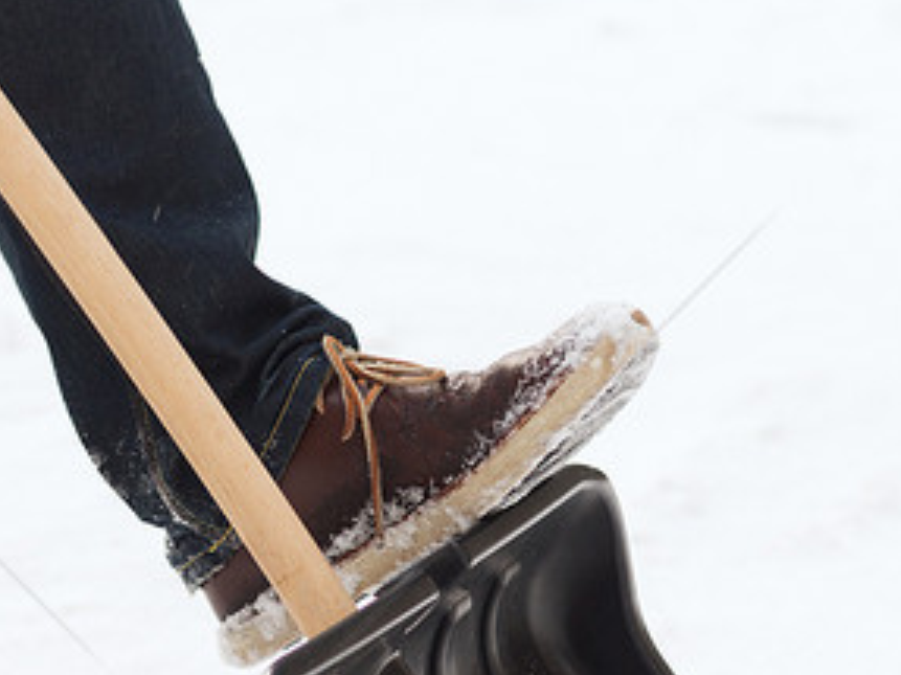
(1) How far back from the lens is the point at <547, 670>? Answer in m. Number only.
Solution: 1.85
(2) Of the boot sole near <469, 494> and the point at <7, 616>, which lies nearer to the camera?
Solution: boot sole near <469, 494>
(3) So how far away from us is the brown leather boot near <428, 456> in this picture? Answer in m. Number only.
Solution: 1.92
